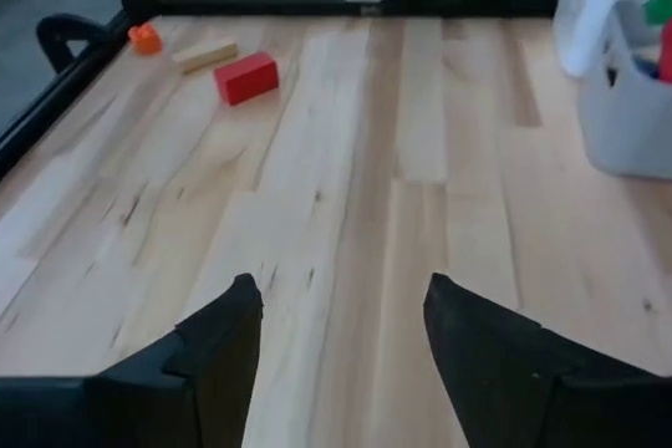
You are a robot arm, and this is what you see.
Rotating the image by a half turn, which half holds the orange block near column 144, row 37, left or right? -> right
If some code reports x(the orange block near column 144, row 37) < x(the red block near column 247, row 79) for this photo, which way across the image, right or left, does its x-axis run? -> right
